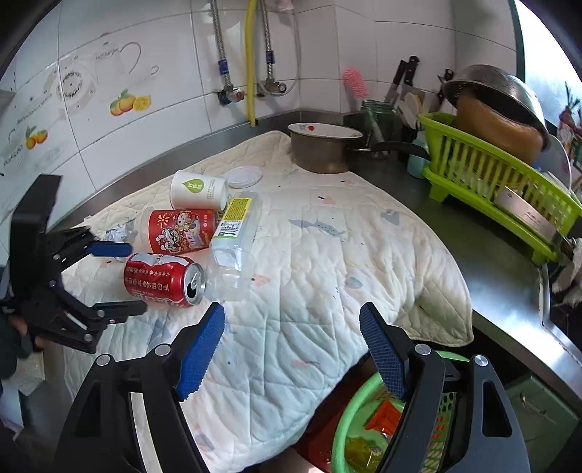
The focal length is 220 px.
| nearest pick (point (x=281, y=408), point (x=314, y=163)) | point (x=281, y=408) |
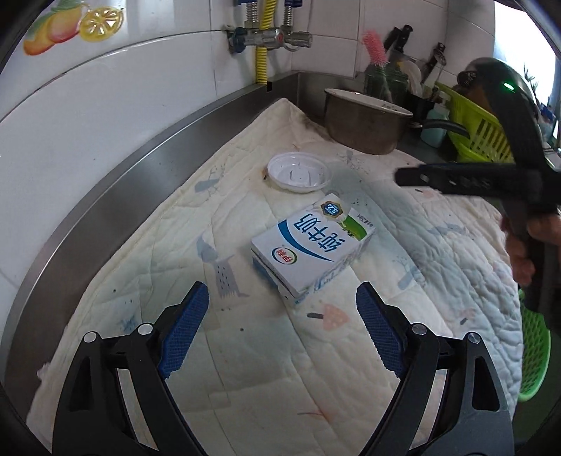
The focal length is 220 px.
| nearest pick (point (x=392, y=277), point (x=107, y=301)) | point (x=107, y=301) |
